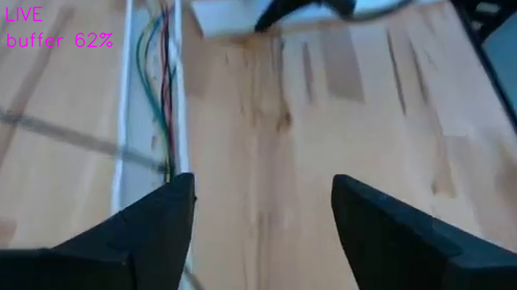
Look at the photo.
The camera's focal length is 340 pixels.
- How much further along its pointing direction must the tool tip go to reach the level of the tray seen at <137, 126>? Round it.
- 22 cm
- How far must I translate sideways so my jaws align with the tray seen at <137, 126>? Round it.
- Left 11 cm
